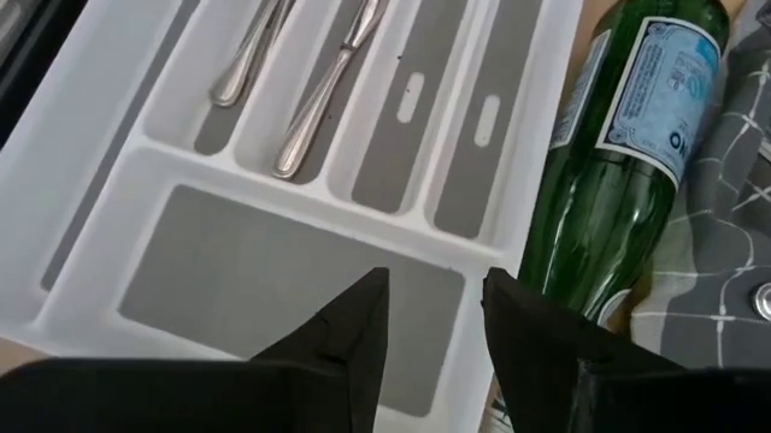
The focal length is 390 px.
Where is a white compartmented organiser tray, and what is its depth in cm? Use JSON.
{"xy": [218, 248], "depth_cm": 26.1}
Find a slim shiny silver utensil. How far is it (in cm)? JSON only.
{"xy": [301, 134], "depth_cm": 27.5}
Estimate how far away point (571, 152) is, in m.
0.223
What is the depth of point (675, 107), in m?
0.211
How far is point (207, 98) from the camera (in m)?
0.282
